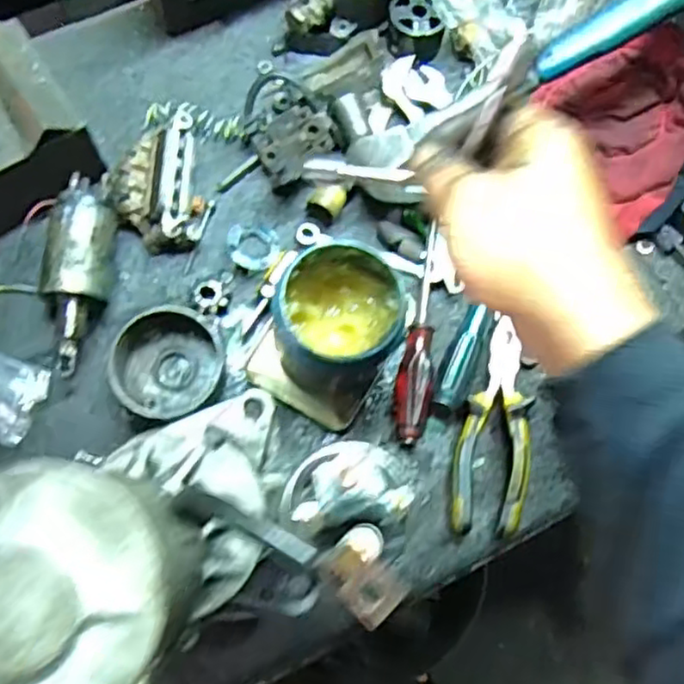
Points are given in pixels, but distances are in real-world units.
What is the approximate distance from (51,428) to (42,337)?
0.233ft

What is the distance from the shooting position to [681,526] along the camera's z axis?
0.784 feet

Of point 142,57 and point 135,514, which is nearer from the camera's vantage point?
point 135,514

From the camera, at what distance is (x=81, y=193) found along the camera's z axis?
1.724 feet

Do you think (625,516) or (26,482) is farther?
(625,516)

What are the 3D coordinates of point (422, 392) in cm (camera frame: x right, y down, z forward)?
(6.1, 3.8, 51.7)

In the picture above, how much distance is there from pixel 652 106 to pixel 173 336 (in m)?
0.436

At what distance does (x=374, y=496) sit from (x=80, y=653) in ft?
0.377

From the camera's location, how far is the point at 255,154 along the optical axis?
22.82 inches

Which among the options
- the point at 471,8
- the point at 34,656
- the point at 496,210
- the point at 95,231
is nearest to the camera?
the point at 34,656

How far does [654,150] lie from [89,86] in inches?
19.06

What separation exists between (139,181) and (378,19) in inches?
10.31

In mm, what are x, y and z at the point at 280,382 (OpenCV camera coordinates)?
(-49, 32, 540)

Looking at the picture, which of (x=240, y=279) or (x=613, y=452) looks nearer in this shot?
(x=613, y=452)

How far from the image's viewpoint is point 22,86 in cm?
50.0

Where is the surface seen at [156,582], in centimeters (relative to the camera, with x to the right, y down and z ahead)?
(-5.3, 6.9, 19.6)

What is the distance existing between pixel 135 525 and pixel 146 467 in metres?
0.126

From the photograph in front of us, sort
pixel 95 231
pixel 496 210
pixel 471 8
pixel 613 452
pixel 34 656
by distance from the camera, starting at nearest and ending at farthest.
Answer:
pixel 34 656 < pixel 613 452 < pixel 496 210 < pixel 95 231 < pixel 471 8

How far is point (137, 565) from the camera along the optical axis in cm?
19.7

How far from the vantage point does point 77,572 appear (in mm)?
192

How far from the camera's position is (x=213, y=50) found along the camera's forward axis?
618 mm

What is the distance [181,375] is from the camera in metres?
0.530

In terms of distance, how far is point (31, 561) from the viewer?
0.190m
